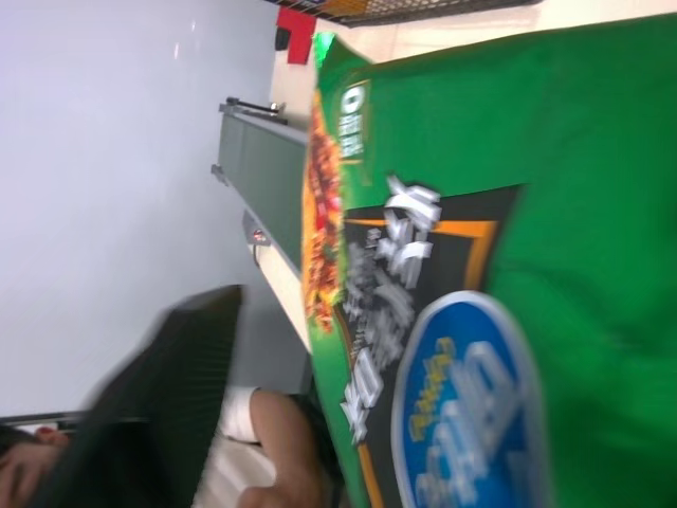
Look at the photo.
<question>What is the distance between the camera and the bag at (x=456, y=265)? Roughly is fine. Don't use digits.</question>
<answer>eight centimetres</answer>
<question>Please report the distance between the lens and point (x=552, y=162). Roughly is fine. Don't use digits.</question>
<answer>six centimetres</answer>
<question>What's the distance from my viewpoint to point (x=478, y=163)? Roughly is fine. Don't use digits.</question>
<answer>seven centimetres</answer>
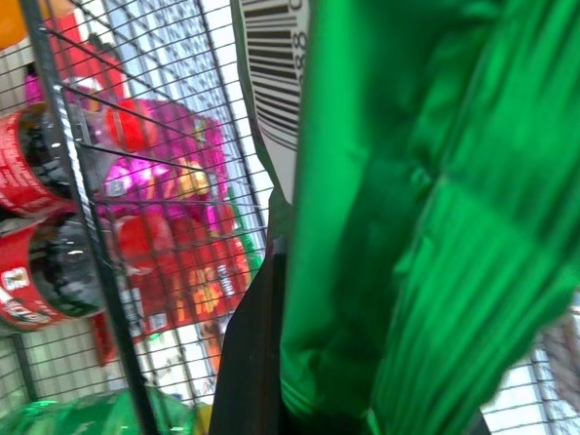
<question>What is the distance between the camera and point (x=45, y=281)? Roughly is fine. Don't use digits.</question>
<answer>nineteen centimetres</answer>
<question>Please report the distance between the lens and point (x=3, y=186). Roughly is fine. Don't use digits.</question>
<answer>twenty centimetres</answer>
<question>What's the distance from my viewpoint to point (x=570, y=106)? Roughly is fine. Don't use digits.</question>
<answer>four centimetres</answer>
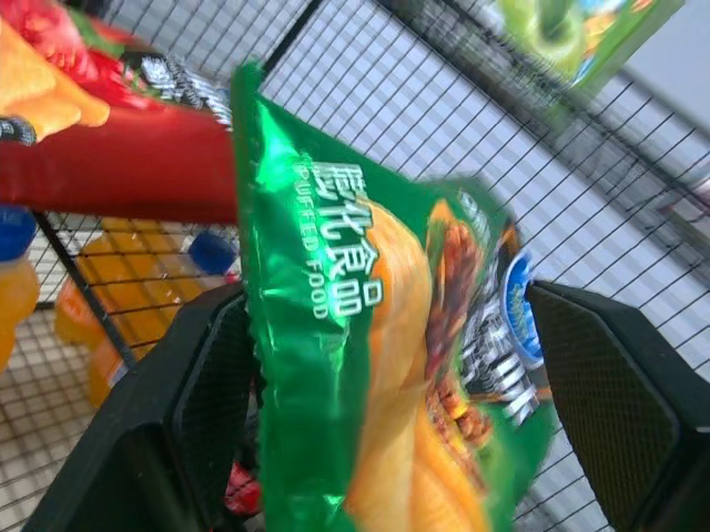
<question>What is the distance between the camera and point (x=405, y=429)? Roughly is fine. Don't use digits.</question>
<answer>ten centimetres</answer>
<question>Please report the distance between the lens and the green bag at (x=376, y=367). Roughly is fine. Don't use digits.</question>
<answer>eight centimetres</answer>
<question>What's the distance from my viewpoint to point (x=587, y=416)? Roughly is fine. Don't use digits.</question>
<answer>eight centimetres</answer>
